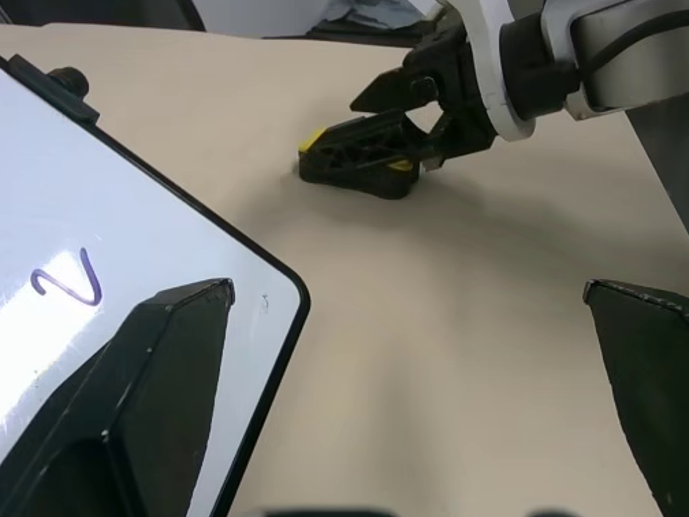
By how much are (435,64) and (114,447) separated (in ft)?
0.814

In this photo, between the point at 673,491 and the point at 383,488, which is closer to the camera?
the point at 673,491

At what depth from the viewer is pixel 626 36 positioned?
219mm

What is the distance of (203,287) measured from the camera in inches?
3.63

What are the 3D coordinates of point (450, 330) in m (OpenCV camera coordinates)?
(0.049, 0.033, 0.248)

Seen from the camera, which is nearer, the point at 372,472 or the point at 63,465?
the point at 63,465

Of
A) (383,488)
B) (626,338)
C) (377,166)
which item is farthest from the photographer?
(377,166)

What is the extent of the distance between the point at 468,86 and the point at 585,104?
57mm

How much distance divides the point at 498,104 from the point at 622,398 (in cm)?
19.5

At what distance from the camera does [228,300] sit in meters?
0.105

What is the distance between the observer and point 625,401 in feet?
0.285

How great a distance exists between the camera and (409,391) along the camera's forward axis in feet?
0.727

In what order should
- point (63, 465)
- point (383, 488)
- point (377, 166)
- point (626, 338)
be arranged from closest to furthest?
point (63, 465)
point (626, 338)
point (383, 488)
point (377, 166)

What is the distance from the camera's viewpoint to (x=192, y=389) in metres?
0.080

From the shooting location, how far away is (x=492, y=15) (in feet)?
0.783

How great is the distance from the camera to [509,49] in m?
0.246

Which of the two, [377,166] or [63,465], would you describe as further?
[377,166]

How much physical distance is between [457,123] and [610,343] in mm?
209

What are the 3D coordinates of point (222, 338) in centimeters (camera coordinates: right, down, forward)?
(-2.2, 1.4, 9.9)

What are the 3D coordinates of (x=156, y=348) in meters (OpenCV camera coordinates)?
(-0.024, 0.011, 0.069)

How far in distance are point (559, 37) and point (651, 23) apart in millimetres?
36

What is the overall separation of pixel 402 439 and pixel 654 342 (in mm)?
141

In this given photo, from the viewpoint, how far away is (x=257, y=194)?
1.100 feet
